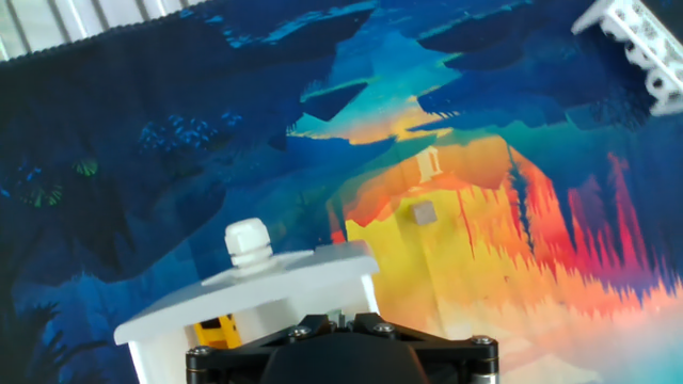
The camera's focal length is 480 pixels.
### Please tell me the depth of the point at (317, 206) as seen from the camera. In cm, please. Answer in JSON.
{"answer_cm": 49.5}

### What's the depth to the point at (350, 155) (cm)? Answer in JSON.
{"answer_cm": 49.0}

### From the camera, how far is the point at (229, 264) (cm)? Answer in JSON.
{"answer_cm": 49.7}

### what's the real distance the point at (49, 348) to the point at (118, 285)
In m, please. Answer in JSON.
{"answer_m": 0.099}

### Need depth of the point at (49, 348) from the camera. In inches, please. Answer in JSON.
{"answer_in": 19.7}

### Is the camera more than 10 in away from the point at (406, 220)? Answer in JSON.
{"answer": true}

